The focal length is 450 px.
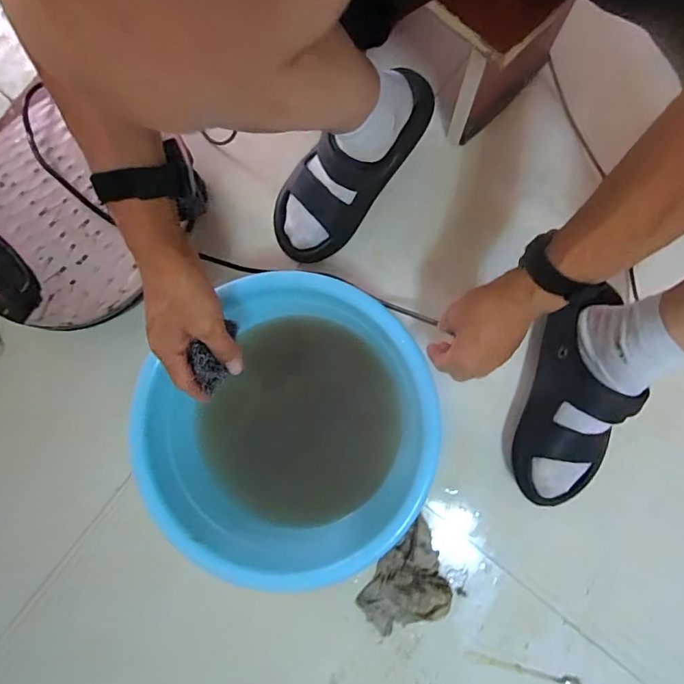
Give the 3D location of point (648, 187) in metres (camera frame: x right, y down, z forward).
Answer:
(0.199, -0.100, 0.285)

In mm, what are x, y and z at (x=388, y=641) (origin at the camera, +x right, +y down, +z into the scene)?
(60, 383, 592)

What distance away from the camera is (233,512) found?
0.54 metres

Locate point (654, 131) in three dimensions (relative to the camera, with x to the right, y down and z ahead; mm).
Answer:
(204, -137, 284)

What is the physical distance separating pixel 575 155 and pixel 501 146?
0.365ft

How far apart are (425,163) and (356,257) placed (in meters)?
0.17

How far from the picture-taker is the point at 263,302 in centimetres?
53.1

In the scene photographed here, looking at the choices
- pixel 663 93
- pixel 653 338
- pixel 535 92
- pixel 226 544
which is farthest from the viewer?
pixel 535 92

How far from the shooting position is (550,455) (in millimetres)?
554

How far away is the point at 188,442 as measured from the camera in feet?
1.81

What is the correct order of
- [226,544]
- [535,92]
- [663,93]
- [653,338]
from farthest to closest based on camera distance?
[535,92] > [663,93] > [226,544] > [653,338]

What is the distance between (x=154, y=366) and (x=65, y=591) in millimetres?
351

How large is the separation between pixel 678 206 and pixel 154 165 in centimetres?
36.6

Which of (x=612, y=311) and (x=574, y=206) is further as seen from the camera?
(x=574, y=206)

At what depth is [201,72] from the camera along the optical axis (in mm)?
193

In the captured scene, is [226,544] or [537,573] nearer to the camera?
[226,544]

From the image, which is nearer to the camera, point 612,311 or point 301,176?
point 612,311

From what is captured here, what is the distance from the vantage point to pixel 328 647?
600mm

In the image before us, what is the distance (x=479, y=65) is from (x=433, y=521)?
0.56m

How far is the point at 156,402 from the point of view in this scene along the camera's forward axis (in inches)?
20.32

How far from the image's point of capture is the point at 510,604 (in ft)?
1.95

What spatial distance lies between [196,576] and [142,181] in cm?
52.3

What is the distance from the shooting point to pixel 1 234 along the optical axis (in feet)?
1.78
